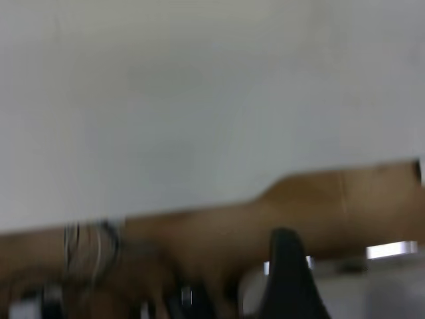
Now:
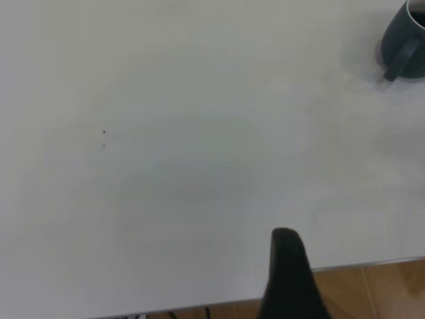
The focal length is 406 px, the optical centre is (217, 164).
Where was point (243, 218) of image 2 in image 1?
[221, 119]
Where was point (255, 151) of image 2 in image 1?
[237, 38]
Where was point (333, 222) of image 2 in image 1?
[318, 123]
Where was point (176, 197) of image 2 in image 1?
[145, 94]
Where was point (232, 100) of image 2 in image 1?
out of view
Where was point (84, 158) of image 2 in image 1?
[32, 45]
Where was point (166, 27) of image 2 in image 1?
out of view
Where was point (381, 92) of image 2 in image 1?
out of view
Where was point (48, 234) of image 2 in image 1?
[1, 137]
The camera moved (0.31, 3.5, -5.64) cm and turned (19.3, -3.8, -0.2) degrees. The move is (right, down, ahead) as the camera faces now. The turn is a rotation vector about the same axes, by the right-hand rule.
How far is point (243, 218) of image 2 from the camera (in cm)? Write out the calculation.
Match in image 1: (221, 119)
Lens distortion: small
Corrected for the turn = (221, 119) rotated by (-19.3, 3.8, 0.2) degrees = (249, 258)
Disparity in y = 258 − 218 = 40 px
Pixels from centre = 258 − 164 = 94 px
Depth = (focal length × move down − pixels from centre × move ahead) / disparity = (406 × 3.5 − 94 × (-5.64)) / 40 = (1421 − (-530.16)) / 40 = 1951.16 / 40 = 48.8 cm
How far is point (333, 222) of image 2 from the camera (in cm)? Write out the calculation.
Match in image 1: (318, 123)
Lens distortion: small
Corrected for the turn = (318, 123) rotated by (-19.3, 3.8, 0.2) degrees = (350, 263)
Disparity in y = 263 − 222 = 41 px
Pixels from centre = 263 − 164 = 99 px
Depth = (focal length × move down − pixels from centre × move ahead) / disparity = (406 × 3.5 − 99 × (-5.64)) / 41 = (1421 − (-558.36)) / 41 = 1979.36 / 41 = 48.3 cm
